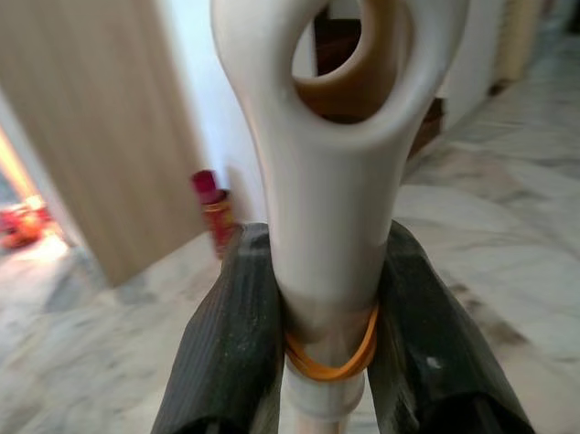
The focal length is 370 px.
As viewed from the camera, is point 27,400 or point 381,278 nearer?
point 381,278

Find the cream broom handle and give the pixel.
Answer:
[332, 172]

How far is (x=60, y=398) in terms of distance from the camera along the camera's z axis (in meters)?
0.929

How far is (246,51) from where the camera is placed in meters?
0.073

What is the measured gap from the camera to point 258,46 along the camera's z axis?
72 mm

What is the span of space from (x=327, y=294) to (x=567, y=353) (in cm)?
106.6

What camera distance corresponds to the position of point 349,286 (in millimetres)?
65

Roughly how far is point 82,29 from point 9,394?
93.9 cm

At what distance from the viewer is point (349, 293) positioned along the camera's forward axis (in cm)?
6.6

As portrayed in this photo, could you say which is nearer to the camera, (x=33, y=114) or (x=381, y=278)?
(x=381, y=278)

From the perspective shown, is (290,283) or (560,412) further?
(560,412)

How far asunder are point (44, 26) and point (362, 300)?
3.599 feet

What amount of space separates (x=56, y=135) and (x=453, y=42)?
3.601 ft

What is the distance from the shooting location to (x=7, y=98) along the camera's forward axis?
2.865ft

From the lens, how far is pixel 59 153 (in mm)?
976

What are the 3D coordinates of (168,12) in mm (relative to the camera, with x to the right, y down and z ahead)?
(-326, -552, 1000)

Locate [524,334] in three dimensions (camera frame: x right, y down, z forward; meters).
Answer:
(0.575, 0.289, 0.905)

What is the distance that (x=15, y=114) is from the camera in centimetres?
89.2
